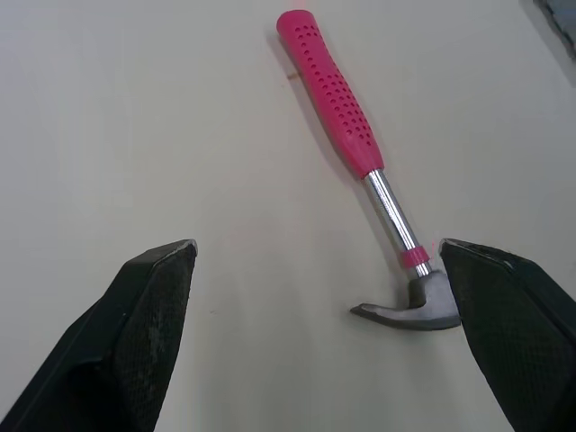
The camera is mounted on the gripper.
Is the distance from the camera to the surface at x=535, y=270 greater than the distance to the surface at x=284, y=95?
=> Nope.
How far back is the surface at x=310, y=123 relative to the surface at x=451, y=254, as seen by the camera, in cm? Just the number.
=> 9.1
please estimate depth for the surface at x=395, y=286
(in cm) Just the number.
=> 16.4
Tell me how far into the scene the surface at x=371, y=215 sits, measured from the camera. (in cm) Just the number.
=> 17.4
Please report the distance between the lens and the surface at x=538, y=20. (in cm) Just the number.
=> 23.1
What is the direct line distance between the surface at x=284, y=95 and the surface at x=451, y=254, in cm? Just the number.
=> 12.9
